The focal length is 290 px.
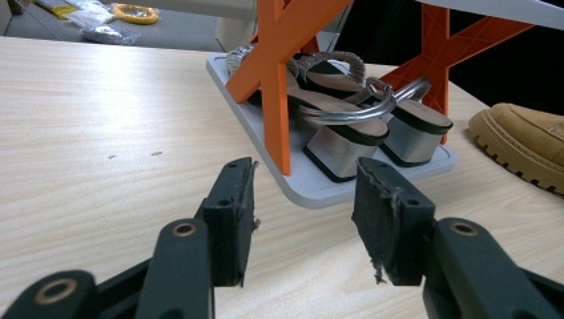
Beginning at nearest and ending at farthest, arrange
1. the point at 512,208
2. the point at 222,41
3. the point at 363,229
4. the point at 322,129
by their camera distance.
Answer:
the point at 363,229, the point at 322,129, the point at 512,208, the point at 222,41

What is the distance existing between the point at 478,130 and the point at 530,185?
93mm

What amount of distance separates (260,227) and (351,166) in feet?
0.32

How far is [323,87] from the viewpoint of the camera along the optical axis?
1.186 ft

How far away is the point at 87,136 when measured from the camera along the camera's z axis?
0.23 metres

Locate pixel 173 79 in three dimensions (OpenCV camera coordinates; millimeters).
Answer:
(-125, -93, 331)

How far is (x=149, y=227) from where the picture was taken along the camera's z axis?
0.19 meters

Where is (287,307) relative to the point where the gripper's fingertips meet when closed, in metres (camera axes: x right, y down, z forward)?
(-0.006, 0.083, 0.061)

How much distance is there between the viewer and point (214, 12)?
143.9 centimetres

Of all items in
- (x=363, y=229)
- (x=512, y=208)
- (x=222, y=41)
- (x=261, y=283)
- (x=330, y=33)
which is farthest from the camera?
(x=222, y=41)

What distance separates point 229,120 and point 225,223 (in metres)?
0.24

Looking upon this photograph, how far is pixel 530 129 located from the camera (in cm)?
36.2

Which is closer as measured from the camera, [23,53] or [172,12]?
[23,53]

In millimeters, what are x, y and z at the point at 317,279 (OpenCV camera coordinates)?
(24, 81, 194)

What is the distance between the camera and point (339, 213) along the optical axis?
9.63 inches

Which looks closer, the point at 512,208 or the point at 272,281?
the point at 272,281

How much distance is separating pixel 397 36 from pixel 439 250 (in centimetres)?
139.4

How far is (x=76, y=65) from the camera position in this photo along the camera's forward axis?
300 mm

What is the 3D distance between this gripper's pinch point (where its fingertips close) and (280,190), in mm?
134

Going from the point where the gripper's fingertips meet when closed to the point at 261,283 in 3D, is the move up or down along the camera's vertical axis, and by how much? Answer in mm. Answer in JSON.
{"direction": "down", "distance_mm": 71}

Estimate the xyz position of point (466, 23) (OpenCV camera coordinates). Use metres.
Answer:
(0.698, -0.518, 1.083)

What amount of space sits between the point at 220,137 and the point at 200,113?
0.04 metres

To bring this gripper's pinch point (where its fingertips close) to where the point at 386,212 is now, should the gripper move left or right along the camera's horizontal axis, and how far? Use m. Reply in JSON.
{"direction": "right", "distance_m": 0.019}

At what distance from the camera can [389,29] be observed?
1.24 m

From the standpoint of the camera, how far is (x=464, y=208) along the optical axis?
299mm

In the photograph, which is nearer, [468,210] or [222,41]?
[468,210]

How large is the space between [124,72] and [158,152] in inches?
5.36
